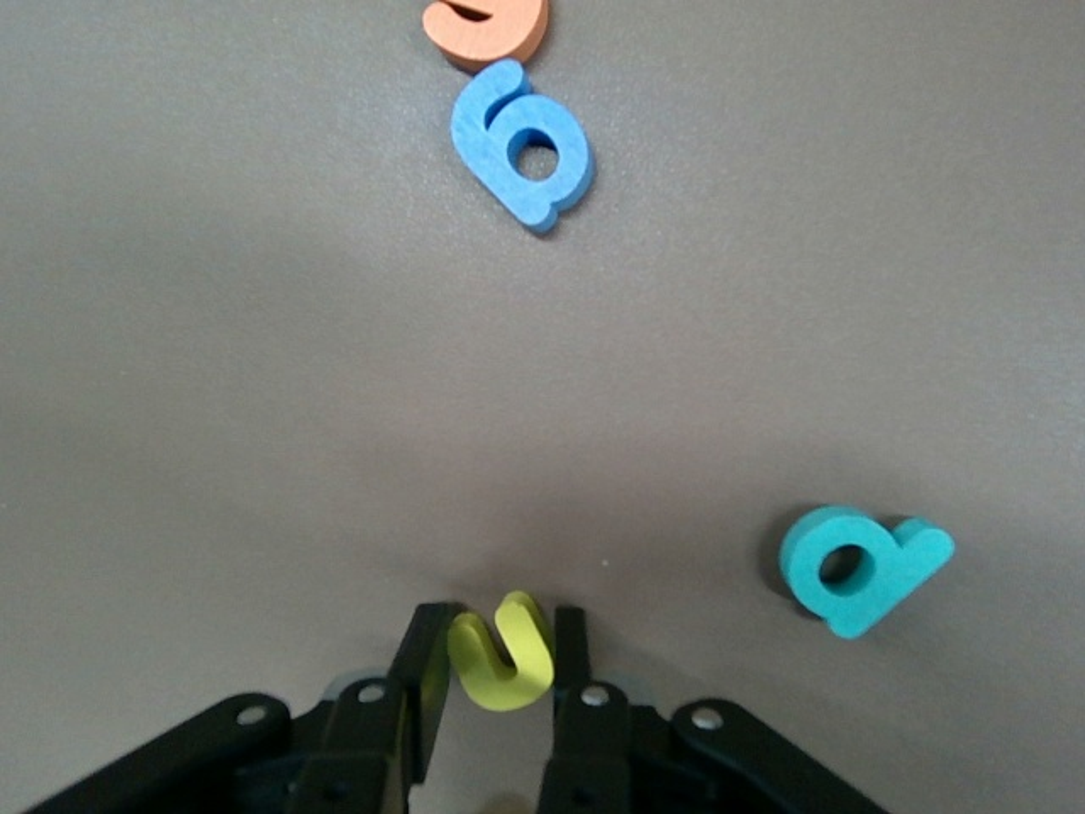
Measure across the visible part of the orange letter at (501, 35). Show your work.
Real size: about 2.6 cm
Edges: (426, 35), (545, 35)
Size in the image = 545 - 426 = 119 px
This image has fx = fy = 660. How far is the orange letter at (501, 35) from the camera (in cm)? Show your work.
Distance = focal length * real size / size in the image = 660 * 2.6 / 119 = 14.4 cm
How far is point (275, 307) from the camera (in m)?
0.162
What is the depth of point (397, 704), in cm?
11.6
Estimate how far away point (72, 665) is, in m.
0.180
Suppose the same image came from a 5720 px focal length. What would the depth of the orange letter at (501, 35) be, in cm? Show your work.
Distance = focal length * real size / size in the image = 5720 * 2.6 / 119 = 125.0 cm
